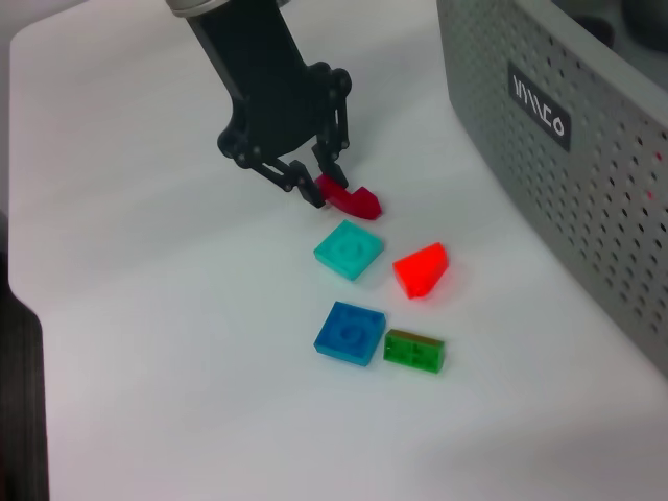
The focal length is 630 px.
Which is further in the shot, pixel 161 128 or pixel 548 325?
pixel 161 128

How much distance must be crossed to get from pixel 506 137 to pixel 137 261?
262mm

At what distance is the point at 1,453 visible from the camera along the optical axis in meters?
1.304

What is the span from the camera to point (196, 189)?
48.0 cm

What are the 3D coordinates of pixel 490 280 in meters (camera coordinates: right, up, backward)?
(0.088, -0.015, -0.372)

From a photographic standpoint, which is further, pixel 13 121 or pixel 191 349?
pixel 13 121

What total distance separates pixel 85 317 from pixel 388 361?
0.691 ft

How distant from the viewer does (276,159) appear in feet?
1.260

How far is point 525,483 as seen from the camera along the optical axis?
29.8 cm

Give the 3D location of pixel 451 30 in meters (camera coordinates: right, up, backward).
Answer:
(0.067, 0.136, -0.386)

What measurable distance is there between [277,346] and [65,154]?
0.296 metres

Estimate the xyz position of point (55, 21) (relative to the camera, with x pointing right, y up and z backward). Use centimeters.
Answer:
(-31.6, 25.8, -70.7)

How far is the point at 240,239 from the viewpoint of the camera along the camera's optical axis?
0.438 meters

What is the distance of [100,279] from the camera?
0.444 m

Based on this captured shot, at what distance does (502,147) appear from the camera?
37.5 centimetres

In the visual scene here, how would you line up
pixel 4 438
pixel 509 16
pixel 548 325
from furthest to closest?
pixel 4 438
pixel 548 325
pixel 509 16

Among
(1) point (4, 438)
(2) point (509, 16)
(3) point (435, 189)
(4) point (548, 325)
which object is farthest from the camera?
(1) point (4, 438)

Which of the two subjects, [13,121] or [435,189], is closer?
[435,189]

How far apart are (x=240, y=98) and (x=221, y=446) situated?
190 mm

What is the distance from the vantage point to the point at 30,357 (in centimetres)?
144.1

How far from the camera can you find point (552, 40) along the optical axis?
0.263 m

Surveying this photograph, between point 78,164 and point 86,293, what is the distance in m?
0.146

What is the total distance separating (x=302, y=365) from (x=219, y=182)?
0.180m
